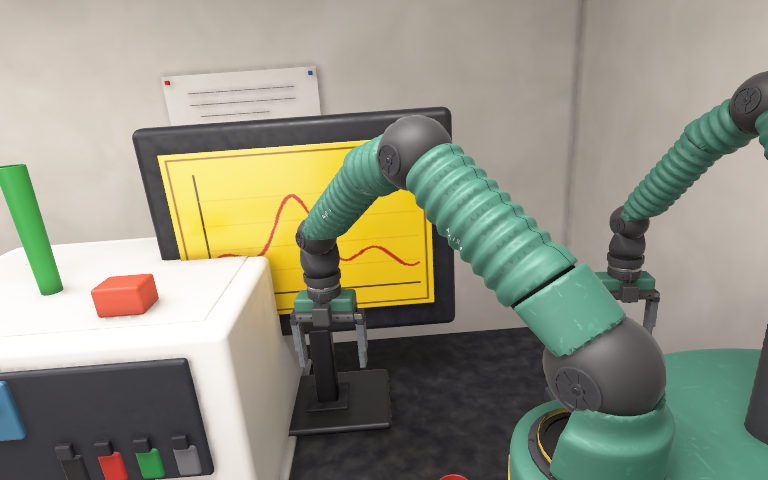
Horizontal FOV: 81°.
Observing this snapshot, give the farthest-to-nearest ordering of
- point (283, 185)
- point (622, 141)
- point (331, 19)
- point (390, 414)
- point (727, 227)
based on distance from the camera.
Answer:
point (331, 19) → point (622, 141) → point (727, 227) → point (390, 414) → point (283, 185)

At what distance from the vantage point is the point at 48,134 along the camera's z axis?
7.387 feet

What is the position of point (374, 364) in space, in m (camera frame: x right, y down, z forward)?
(-0.032, 0.421, 1.519)

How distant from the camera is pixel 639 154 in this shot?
1795mm

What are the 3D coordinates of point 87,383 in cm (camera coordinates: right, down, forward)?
(-51.8, 25.1, 78.5)

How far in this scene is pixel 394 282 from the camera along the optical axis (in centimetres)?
117.7

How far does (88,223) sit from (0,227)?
461mm

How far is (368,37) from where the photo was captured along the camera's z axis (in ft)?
7.114

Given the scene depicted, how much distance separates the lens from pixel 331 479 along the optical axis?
1.083 metres

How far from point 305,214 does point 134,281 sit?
0.402 m

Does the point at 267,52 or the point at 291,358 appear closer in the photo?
the point at 291,358

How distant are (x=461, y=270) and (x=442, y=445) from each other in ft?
4.905

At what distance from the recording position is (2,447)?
0.821 m

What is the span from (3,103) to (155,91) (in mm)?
740

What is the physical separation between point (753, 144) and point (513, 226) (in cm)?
123.5

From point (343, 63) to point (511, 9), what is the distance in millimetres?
846

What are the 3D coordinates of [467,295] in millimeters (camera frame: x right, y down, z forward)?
(490, 325, 2635)

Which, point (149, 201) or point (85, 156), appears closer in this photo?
point (149, 201)

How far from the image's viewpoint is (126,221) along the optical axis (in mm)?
2410

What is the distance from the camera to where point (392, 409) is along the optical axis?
130.2 centimetres

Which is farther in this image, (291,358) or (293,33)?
(293,33)

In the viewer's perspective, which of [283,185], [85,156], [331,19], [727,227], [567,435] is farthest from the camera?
[85,156]

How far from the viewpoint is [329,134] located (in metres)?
1.060
